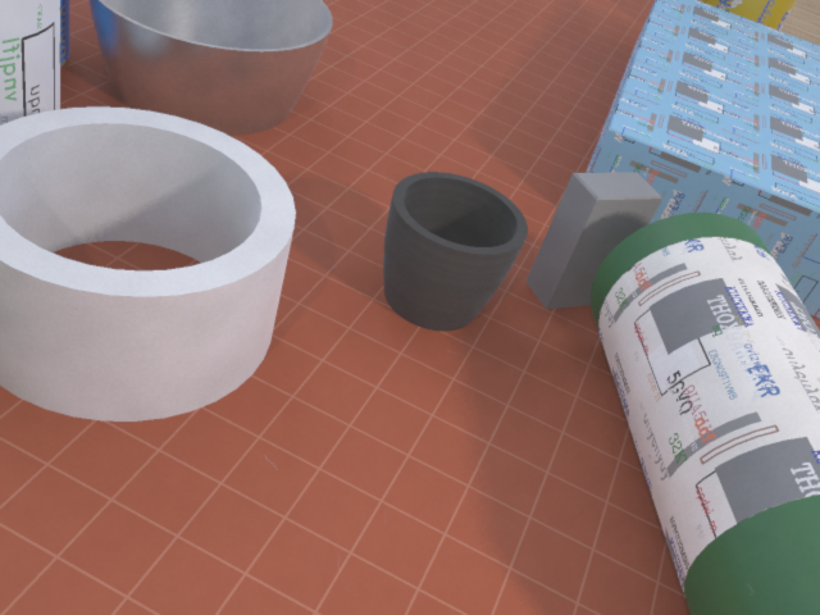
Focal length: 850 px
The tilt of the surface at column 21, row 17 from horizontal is 90 deg.
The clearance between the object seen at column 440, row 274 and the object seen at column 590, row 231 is 2.2 cm.
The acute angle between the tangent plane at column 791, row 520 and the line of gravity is 45 deg.
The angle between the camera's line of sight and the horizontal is 38 deg.
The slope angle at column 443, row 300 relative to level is 79 deg.
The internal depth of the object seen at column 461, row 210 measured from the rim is 3.5 cm.
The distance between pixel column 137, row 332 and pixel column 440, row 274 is 10.6 cm.
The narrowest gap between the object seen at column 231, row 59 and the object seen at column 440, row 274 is 8.9 cm.
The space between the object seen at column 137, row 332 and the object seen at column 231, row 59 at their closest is 6.4 cm.
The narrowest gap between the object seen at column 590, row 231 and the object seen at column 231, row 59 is 13.0 cm.
